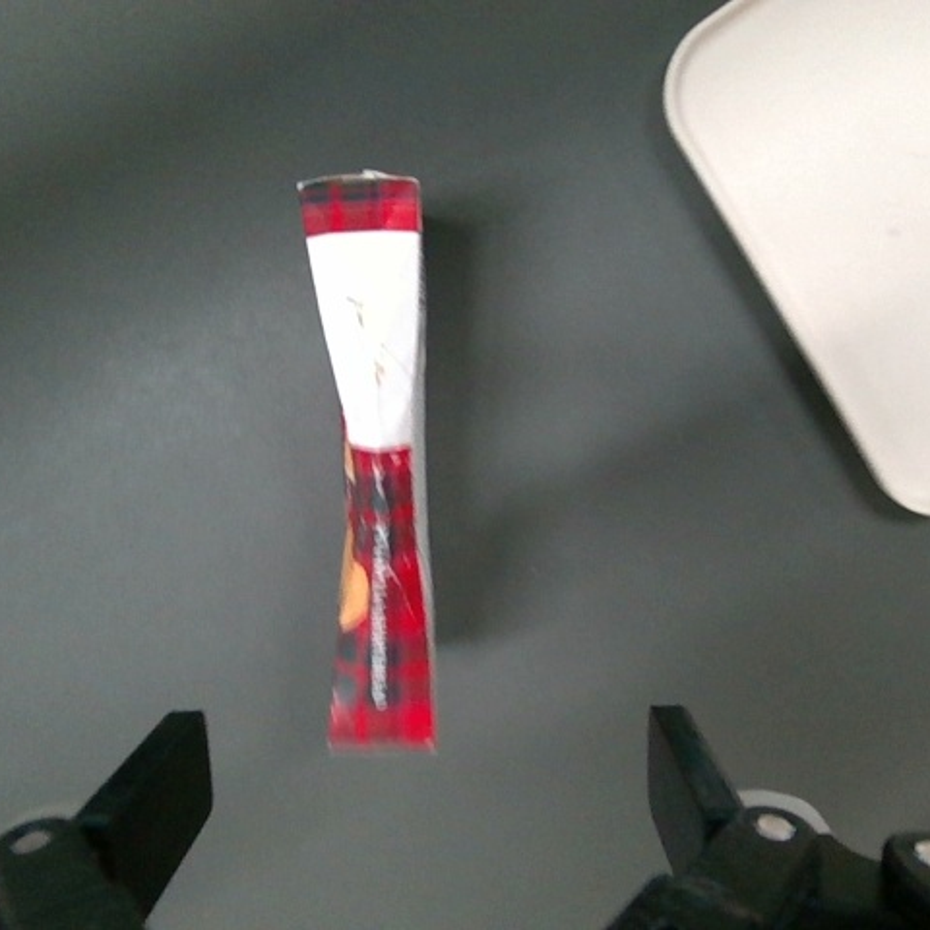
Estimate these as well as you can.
how should the end effector move to reach the tray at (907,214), relative to itself
Use centimeters. A rough figure will do. Number only. Use signs: + is right and down and forward. (22, -14, 21)
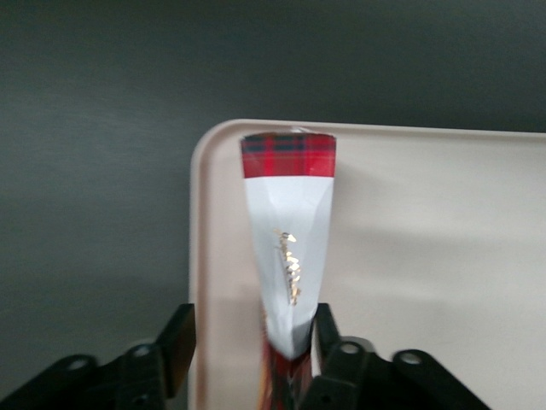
how should the end effector move to reach the red cookie box at (287,248), relative to itself
Use centimeters. A rough figure will do. Number only. Count right and down and forward as positive. (2, -4, -2)
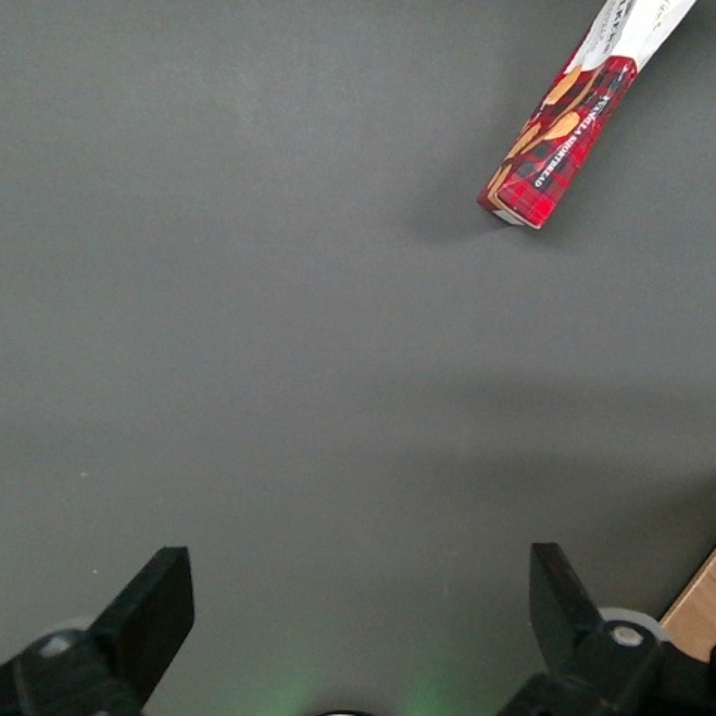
how should the end effector move to reach the red cookie box at (560,142), relative to itself
Use centimeters. A rough figure will do. Number only. Use signs: + is right and down and forward. (12, -16, 26)
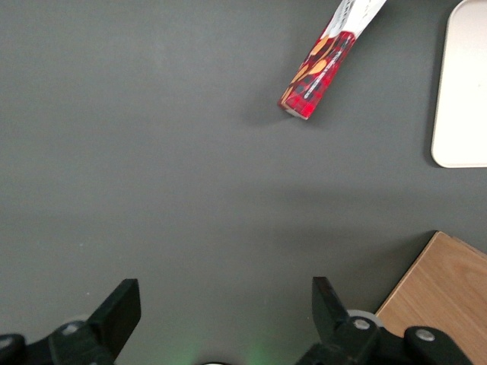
how should the end effector move to reach the box at (324,68), relative to itself
Use centimeters. A rough figure will do. Number only. Count right and down and forward as positive. (12, -17, 26)
